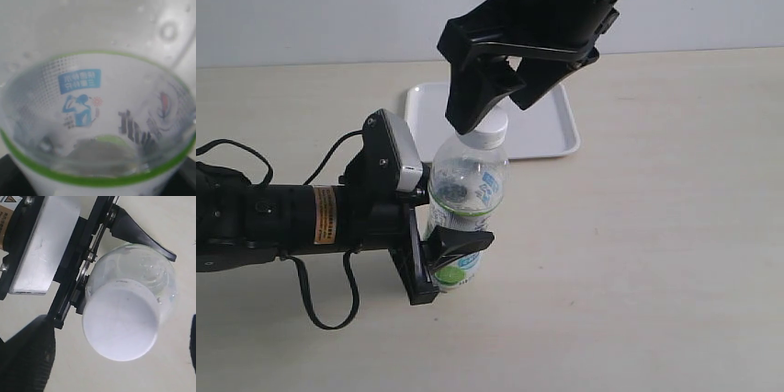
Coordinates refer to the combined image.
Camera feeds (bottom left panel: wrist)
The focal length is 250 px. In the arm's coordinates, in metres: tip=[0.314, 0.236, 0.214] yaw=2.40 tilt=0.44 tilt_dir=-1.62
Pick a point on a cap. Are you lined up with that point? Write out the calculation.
Cap: pixel (120, 326)
Going straight down, the gripper lands at: (127, 329)
Error right in the picture ≈ -0.004 m
Error up in the picture ≈ 0.001 m
Picture right, in the arm's axes = (cos(yaw), sin(yaw)) = (cos(2.40), sin(2.40)) = (-0.737, 0.675)
Picture up, in the arm's axes = (-sin(yaw), cos(yaw)) = (-0.675, -0.737)
Move = error right × picture right + error up × picture up = -0.004 × (-0.737, 0.675) + 0.001 × (-0.675, -0.737) = (0.002, -0.003) m
Goal = tip + move = (0.314, 0.236) + (0.002, -0.003) = (0.316, 0.233) m
Distance to move = √(0.002² + (-0.003)²) = 0.004 m
Lined up (within 0.02 m)? 0.004 < 0.02, so yes
